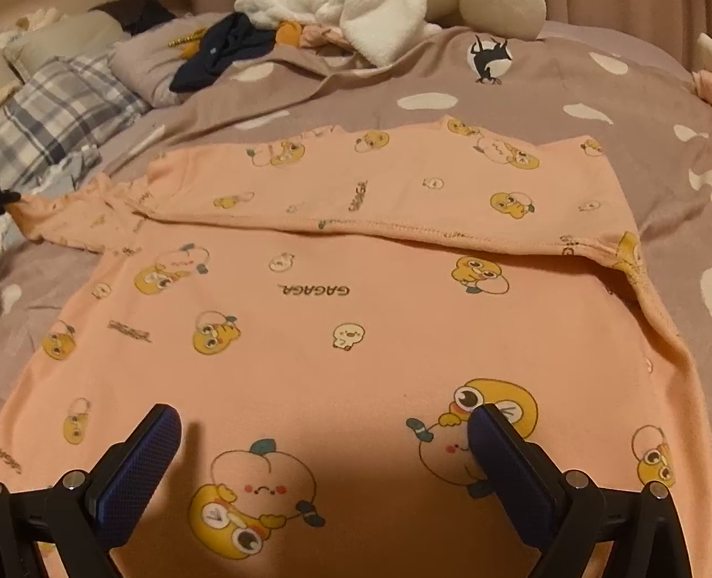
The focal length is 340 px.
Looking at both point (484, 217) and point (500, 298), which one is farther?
point (484, 217)

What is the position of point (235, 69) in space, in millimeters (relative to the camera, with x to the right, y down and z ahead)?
(-197, -384, 477)

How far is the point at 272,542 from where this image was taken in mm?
80

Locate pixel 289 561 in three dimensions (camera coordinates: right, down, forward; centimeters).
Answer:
(-1.8, 7.9, 7.6)

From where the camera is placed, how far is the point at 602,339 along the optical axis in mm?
110

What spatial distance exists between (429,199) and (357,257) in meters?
0.062

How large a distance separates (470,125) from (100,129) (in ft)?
2.379

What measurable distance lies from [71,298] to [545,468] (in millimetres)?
258

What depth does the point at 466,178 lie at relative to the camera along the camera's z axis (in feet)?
0.662

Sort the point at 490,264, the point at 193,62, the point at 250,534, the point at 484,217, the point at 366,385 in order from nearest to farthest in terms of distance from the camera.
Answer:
the point at 250,534
the point at 366,385
the point at 490,264
the point at 484,217
the point at 193,62

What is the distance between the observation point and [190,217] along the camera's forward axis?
0.210 metres

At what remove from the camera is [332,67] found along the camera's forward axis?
17.18 inches

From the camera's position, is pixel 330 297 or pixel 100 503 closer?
pixel 100 503

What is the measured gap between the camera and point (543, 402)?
3.92 inches

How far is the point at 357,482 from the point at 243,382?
0.058 m

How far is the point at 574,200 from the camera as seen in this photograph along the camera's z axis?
161 millimetres

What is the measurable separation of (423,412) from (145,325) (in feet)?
0.453

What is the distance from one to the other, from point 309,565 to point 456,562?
4.2 centimetres

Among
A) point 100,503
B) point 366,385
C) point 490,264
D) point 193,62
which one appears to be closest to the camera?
point 100,503

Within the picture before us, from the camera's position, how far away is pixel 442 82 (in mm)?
391

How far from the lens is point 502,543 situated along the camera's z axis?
72 mm

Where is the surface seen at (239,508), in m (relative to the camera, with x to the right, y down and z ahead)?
(-0.036, 0.070, 0.088)

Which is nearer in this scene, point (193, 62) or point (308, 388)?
point (308, 388)
